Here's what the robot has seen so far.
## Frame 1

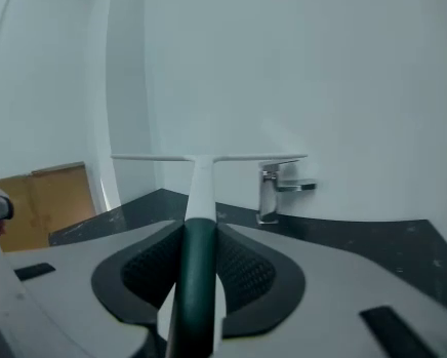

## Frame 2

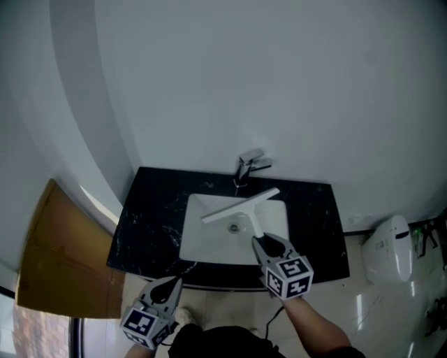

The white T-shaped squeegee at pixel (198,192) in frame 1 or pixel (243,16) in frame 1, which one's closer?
white T-shaped squeegee at pixel (198,192) in frame 1
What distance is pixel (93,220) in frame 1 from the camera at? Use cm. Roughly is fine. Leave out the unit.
42
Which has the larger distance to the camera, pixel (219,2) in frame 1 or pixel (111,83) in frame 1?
pixel (111,83) in frame 1
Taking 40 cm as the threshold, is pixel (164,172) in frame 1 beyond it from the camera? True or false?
True
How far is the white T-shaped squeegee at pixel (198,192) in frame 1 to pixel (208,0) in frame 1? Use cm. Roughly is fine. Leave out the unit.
59
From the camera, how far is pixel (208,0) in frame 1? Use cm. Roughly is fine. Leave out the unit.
29
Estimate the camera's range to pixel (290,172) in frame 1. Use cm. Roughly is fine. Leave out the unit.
41
